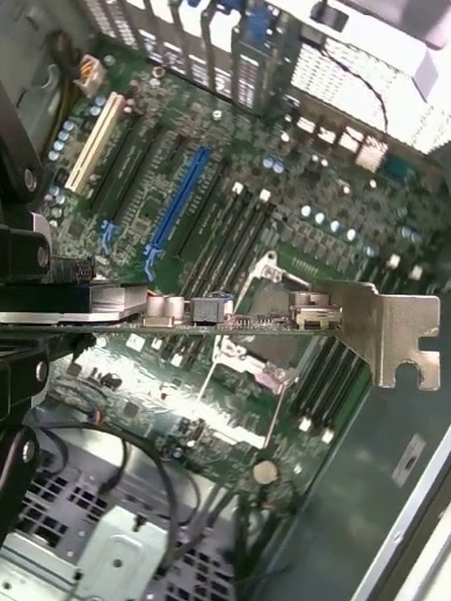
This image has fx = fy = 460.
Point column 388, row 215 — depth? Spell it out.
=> three hundred seventy-one millimetres
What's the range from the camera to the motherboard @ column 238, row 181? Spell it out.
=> three hundred seventy millimetres
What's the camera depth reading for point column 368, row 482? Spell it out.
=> two hundred ninety-seven millimetres
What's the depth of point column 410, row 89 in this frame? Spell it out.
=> two hundred thirty millimetres
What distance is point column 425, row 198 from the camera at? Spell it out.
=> three hundred sixty-eight millimetres
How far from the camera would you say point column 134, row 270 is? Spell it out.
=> three hundred seventy-five millimetres
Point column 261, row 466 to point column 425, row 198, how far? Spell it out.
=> two hundred fifty-seven millimetres
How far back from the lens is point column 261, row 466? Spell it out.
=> three hundred eighty-one millimetres
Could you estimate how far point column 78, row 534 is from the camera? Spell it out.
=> three hundred forty-three millimetres
